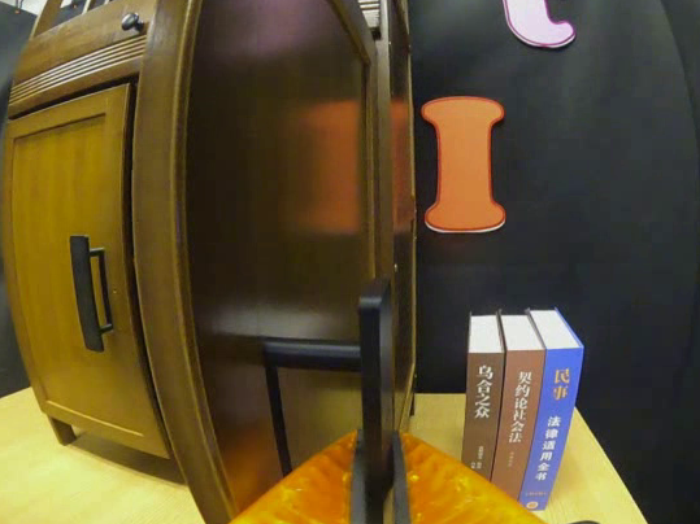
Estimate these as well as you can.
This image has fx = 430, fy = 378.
[INFO] camera range to the spot at pixel (450,205): 88 cm.
[INFO] the spot at pixel (540,139) camera depth: 82 cm.
[INFO] measured depth of the spot at pixel (264,454): 14 cm.
[INFO] the spot at pixel (474,104) distance to camera: 83 cm.
[INFO] closest between the spot at pixel (265,365) and the spot at pixel (625,136): The spot at pixel (265,365).
[INFO] the spot at pixel (417,22) camera range: 83 cm.
